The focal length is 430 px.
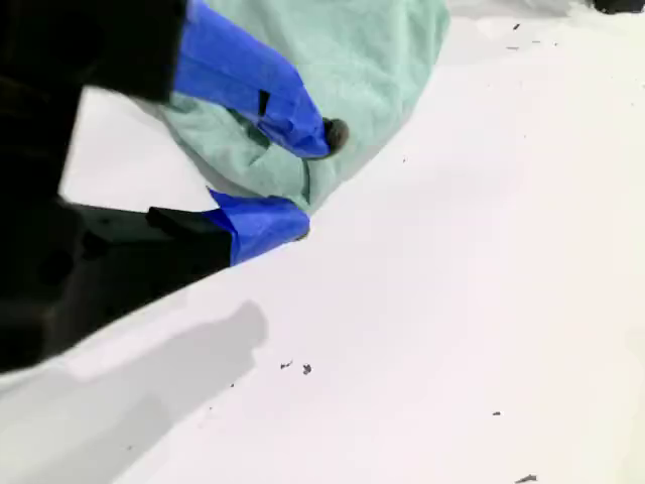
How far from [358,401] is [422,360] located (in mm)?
29

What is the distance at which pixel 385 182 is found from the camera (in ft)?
0.69

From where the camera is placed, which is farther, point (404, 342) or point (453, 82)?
point (453, 82)

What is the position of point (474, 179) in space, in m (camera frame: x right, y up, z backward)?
(0.067, 0.031, -0.225)

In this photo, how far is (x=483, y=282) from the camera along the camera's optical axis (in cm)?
18.5

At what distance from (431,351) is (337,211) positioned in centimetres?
7.7

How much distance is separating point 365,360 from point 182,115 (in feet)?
0.45

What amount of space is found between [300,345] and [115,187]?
0.10 meters

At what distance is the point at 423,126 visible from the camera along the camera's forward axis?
0.24 m

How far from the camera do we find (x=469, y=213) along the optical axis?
20.9cm

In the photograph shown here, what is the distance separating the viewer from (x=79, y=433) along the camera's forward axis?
0.420ft

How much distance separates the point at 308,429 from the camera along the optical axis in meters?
0.14

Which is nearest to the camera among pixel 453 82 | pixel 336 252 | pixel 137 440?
pixel 137 440

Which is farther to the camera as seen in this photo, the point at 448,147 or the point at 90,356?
the point at 448,147

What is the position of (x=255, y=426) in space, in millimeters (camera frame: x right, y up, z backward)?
(-28, -66, -136)

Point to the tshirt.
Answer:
(353, 62)

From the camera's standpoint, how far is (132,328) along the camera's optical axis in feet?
0.48

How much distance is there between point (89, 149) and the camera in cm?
19.0
